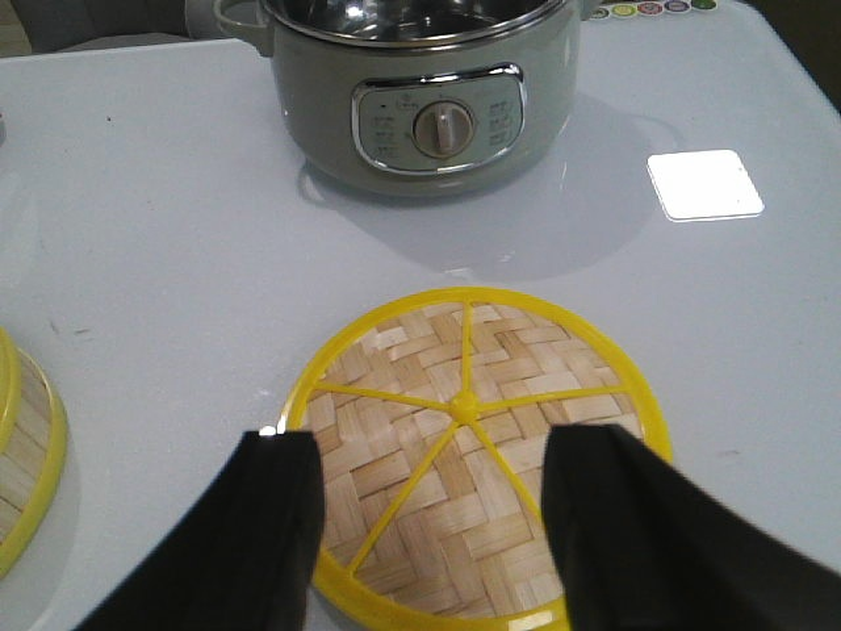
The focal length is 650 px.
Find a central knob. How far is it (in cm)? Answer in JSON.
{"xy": [442, 132], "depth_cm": 43.9}
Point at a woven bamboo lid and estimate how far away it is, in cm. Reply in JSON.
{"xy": [430, 401], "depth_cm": 36.6}
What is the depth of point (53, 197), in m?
0.555
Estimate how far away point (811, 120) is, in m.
0.562
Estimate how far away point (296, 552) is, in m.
0.089
